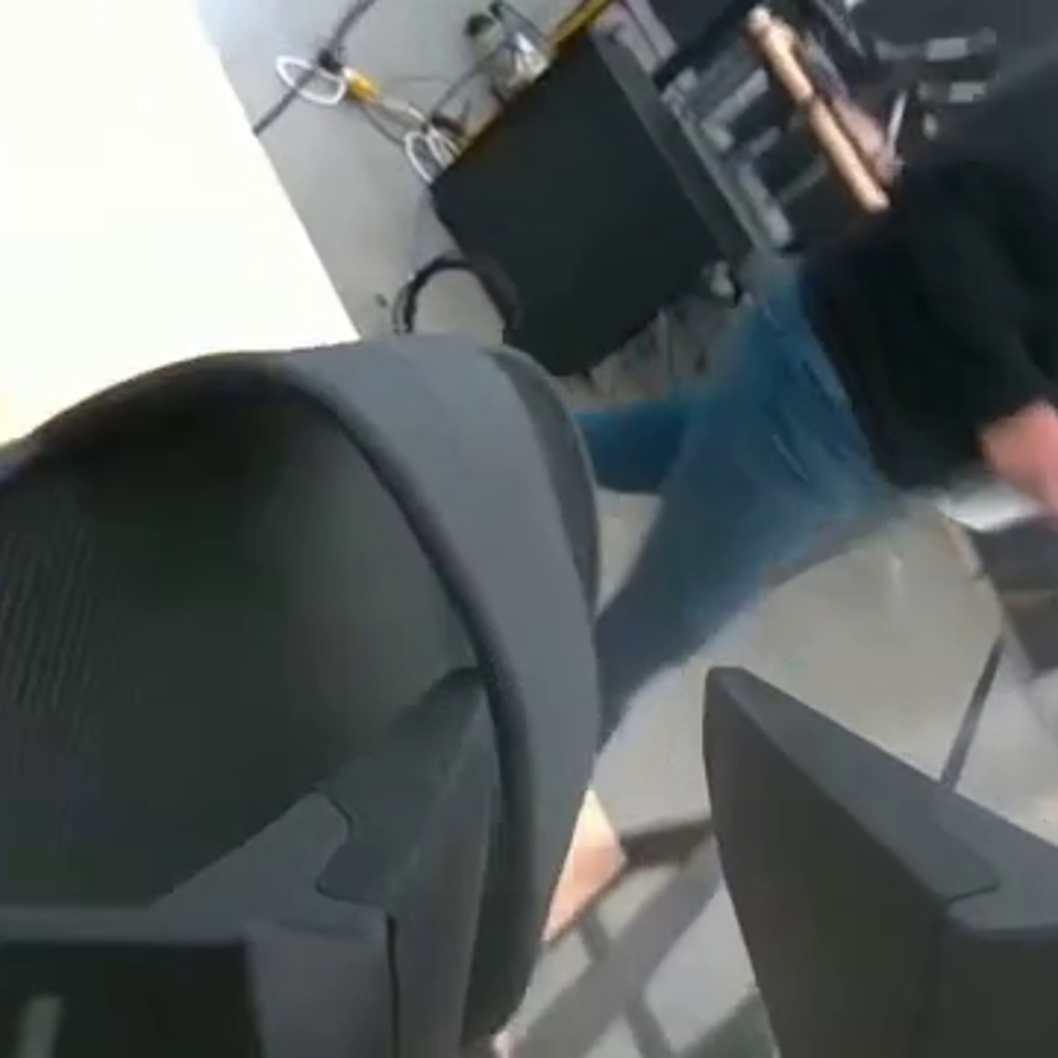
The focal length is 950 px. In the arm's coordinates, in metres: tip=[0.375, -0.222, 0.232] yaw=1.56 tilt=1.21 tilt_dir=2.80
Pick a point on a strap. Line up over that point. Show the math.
Strap: pixel (177, 648)
Going straight down, the gripper lands at: (566, 718)
Gap right in the image: about -0.031 m
Gap up in the image: about 0.023 m
Image right, in the arm's axes = (cos(yaw), sin(yaw)) = (cos(1.56), sin(1.56)) = (0.011, 1.000)
Image up, in the arm's axes = (-sin(yaw), cos(yaw)) = (-1.000, 0.011)
Move = gap right * image right + gap up * image up = -0.031 * (0.011, 1.000) + 0.023 * (-1.000, 0.011) = (-0.023, -0.031) m
Target = tip + move = (0.375, -0.222) + (-0.023, -0.031) = (0.352, -0.253) m
Length of the move = sqrt((-0.023)^2 + (-0.031)^2) = 0.039 m
Lined up before moving (within 0.02 m)? 0.039 >= 0.02, so no
